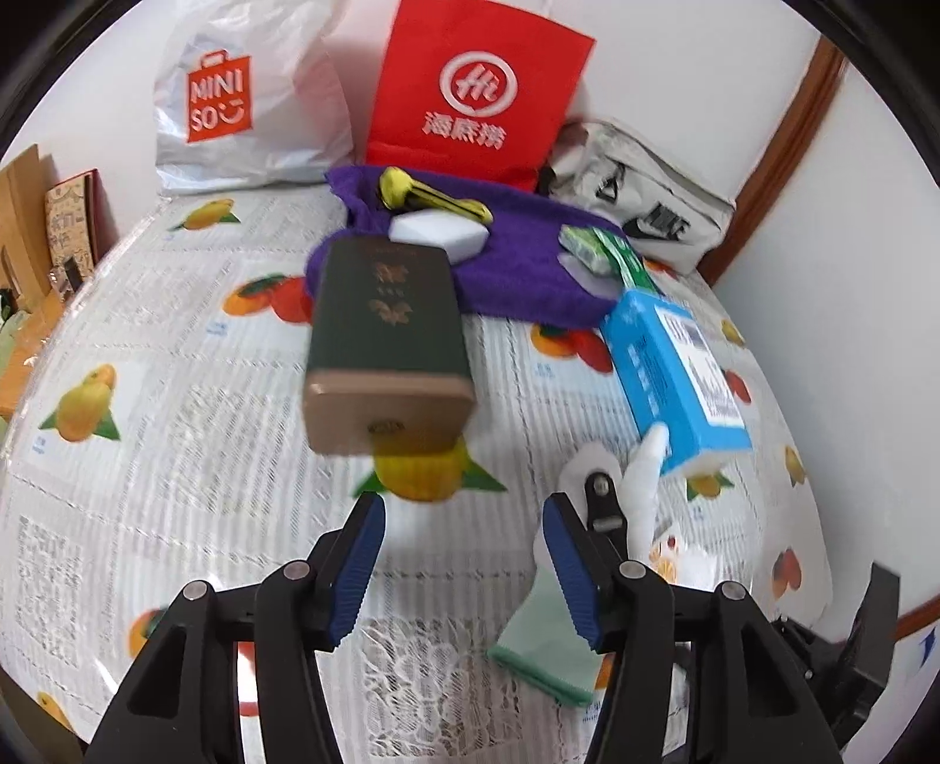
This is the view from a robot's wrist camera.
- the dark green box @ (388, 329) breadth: 7.5cm
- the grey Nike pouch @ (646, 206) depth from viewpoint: 40.9cm
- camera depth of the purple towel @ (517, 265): 33.8cm
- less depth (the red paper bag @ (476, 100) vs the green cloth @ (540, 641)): the green cloth
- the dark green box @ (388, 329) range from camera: 16.7cm
